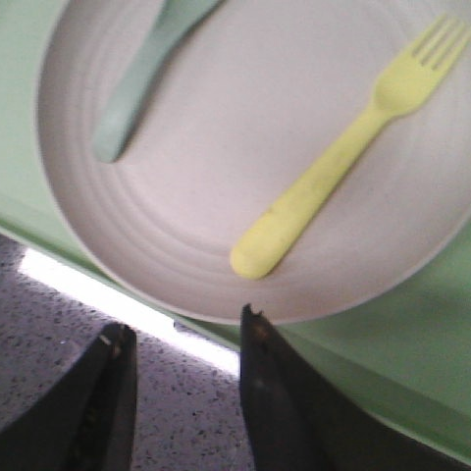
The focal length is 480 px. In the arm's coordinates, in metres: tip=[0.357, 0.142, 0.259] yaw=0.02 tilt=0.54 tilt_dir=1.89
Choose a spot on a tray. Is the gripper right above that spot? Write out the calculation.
Tray: pixel (409, 353)
Going straight down, the gripper lands at: (229, 328)
Error right in the picture: about 0.083 m
Error up in the picture: about -0.015 m
Picture right, in the arm's axes = (cos(yaw), sin(yaw)) = (cos(0.02), sin(0.02)) = (1.000, 0.020)
Picture up, in the arm's axes = (-sin(yaw), cos(yaw)) = (-0.020, 1.000)
Move = error right * picture right + error up * picture up = 0.083 * (1.000, 0.020) + (-0.015) * (-0.020, 1.000) = (0.083, -0.013) m
New position = tip + move = (0.357, 0.142) + (0.083, -0.013) = (0.440, 0.129) m
Distance to move = sqrt(0.083^2 + (-0.013)^2) = 0.084 m
Lined up (within 0.02 m)? 0.084 >= 0.02, so no
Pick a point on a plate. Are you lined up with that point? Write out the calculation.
Plate: pixel (272, 76)
Going straight down, the gripper lands at: (229, 328)
Error right in the picture: about 0.026 m
Error up in the picture: about 0.131 m
Picture right, in the arm's axes = (cos(yaw), sin(yaw)) = (cos(0.02), sin(0.02)) = (1.000, 0.020)
Picture up, in the arm's axes = (-sin(yaw), cos(yaw)) = (-0.020, 1.000)
Move = error right * picture right + error up * picture up = 0.026 * (1.000, 0.020) + 0.131 * (-0.020, 1.000) = (0.023, 0.132) m
New position = tip + move = (0.357, 0.142) + (0.023, 0.132) = (0.380, 0.274) m
Distance to move = sqrt(0.023^2 + 0.132^2) = 0.134 m
Lined up (within 0.02 m)? 0.134 >= 0.02, so no
